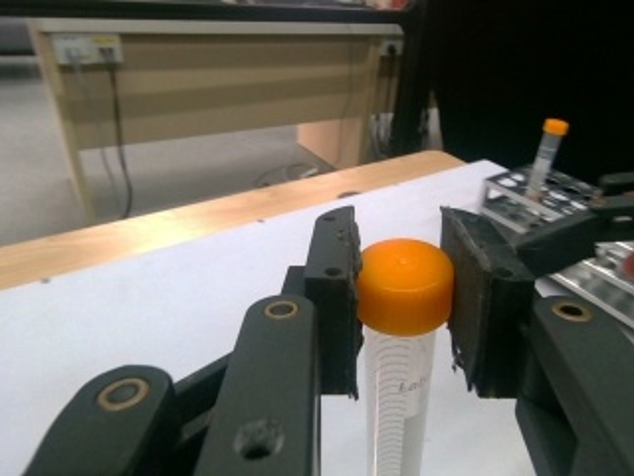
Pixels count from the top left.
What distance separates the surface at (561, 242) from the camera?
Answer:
19 cm
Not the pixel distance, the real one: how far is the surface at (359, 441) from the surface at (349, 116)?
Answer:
172 cm
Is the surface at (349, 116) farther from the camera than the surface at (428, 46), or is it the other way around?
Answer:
the surface at (349, 116)
